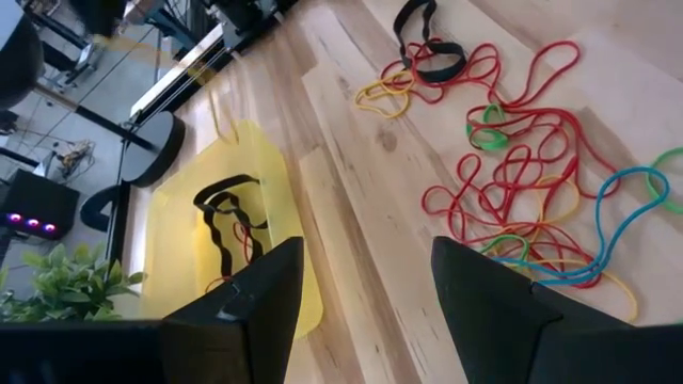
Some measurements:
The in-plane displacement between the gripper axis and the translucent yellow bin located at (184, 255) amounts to 21.8 centimetres left and 16.9 centimetres down.
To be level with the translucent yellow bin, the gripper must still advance 29.4 centimetres.
